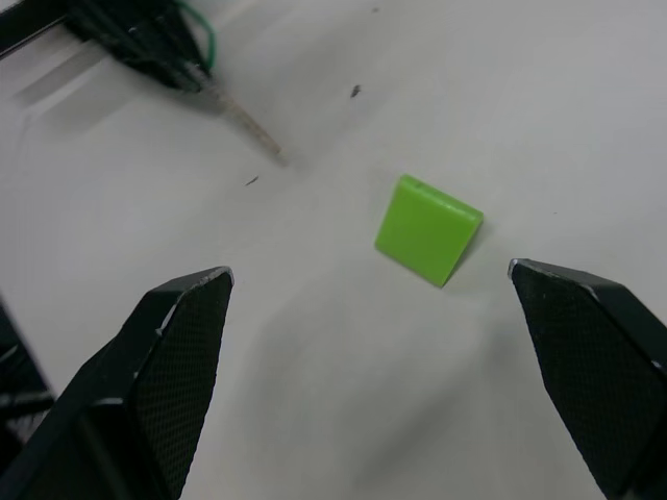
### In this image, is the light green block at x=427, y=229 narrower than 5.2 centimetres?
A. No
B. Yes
B

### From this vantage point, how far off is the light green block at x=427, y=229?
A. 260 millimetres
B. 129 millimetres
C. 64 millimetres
B

